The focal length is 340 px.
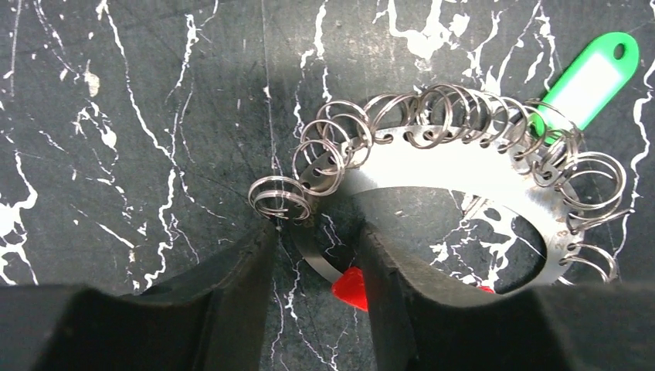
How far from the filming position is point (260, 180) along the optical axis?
144 mm

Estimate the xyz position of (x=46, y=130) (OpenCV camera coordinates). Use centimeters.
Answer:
(-11.3, -2.4, 13.6)

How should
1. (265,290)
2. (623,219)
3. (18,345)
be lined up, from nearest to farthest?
(18,345) → (265,290) → (623,219)

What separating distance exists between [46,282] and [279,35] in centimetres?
15.6

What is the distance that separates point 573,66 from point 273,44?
11.9cm

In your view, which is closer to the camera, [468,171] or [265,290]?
[265,290]

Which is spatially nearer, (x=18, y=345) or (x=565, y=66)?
(x=18, y=345)

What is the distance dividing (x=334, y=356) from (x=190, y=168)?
0.118 metres

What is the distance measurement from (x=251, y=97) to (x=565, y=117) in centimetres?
12.8

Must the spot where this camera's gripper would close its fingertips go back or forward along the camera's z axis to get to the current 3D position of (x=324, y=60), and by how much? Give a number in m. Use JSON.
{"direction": "back", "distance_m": 0.019}

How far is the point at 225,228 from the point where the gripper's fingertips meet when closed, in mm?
41

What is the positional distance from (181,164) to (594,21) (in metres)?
0.175

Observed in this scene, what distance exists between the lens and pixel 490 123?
0.445ft

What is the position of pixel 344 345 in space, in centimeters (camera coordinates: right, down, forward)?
(1.2, 8.0, 16.9)

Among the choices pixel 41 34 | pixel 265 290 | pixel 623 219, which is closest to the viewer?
pixel 265 290

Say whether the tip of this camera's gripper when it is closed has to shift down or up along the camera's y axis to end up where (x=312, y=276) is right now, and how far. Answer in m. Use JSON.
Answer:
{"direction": "down", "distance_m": 0.024}

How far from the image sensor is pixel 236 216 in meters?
0.148

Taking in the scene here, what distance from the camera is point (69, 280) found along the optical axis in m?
0.156

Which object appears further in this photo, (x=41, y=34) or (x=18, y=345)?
(x=41, y=34)

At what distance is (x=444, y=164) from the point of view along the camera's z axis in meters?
0.140

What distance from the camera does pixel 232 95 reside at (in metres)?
0.134

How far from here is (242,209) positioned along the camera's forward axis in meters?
0.148

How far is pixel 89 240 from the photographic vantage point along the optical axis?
0.150 metres

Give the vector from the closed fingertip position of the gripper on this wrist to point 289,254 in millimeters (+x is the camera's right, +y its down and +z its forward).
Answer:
(-13, 13, 5)

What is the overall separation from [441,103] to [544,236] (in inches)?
3.12

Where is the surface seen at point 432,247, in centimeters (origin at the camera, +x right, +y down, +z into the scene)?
(5.2, 2.7, 15.4)

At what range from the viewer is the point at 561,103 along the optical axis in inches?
5.27
